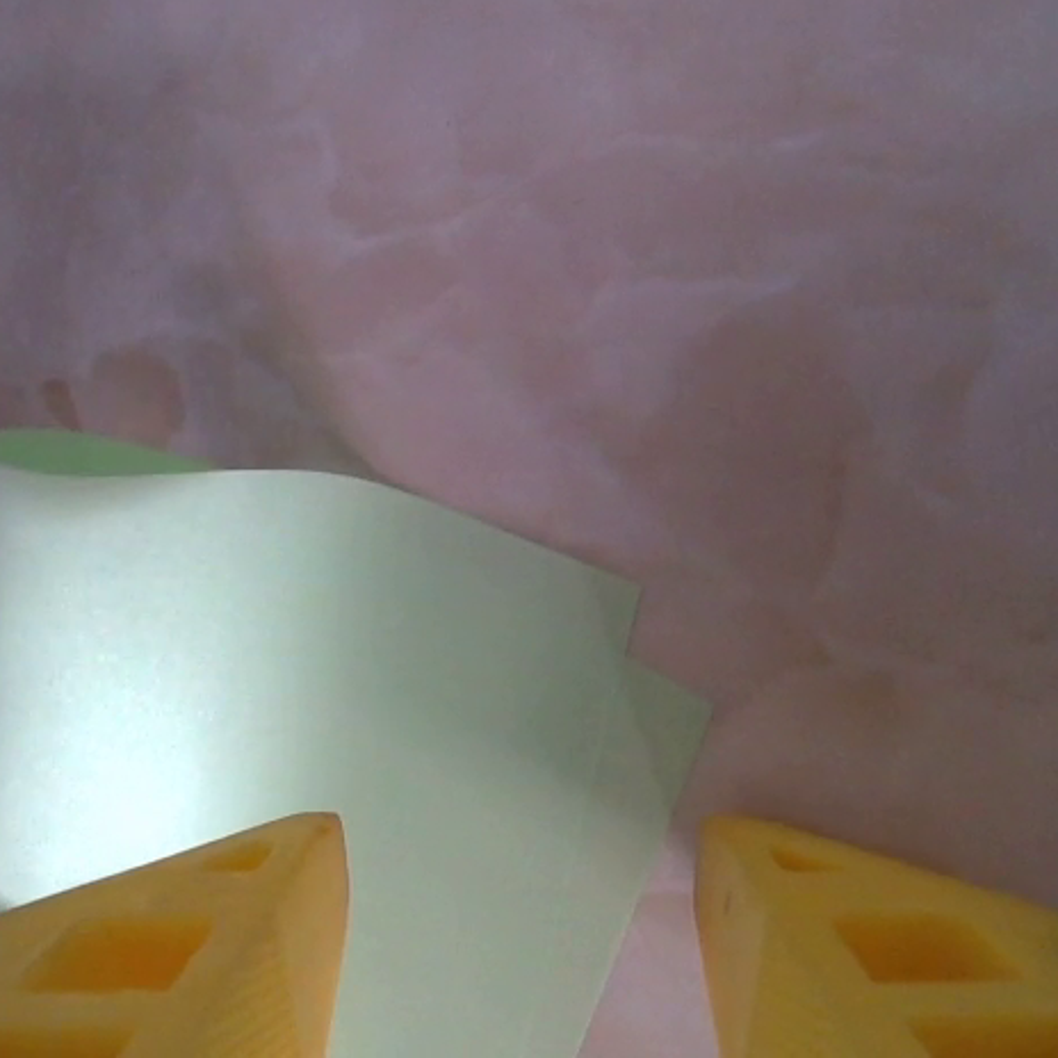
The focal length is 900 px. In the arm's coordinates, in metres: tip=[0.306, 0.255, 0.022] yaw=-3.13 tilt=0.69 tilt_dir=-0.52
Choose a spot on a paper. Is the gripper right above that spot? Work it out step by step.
Paper: at (206, 653)
Going straight down, the gripper lands at: (583, 818)
Offset right in the picture ≈ -0.044 m
Offset up in the picture ≈ 0.017 m
Picture right, in the arm's axes = (cos(yaw), sin(yaw)) = (cos(-3.13), sin(-3.13)) = (-1.000, -0.012)
Picture up, in the arm's axes = (-sin(yaw), cos(yaw)) = (0.012, -1.000)
Move = offset right × picture right + offset up × picture up = -0.044 × (-1.000, -0.012) + 0.017 × (0.012, -1.000) = (0.044, -0.016) m
Target = tip + move = (0.306, 0.255) + (0.044, -0.016) = (0.350, 0.239) m
Distance to move = √(0.044² + (-0.016)²) = 0.047 m
Lined up (within 0.02 m)? 0.047 ≥ 0.02, so no
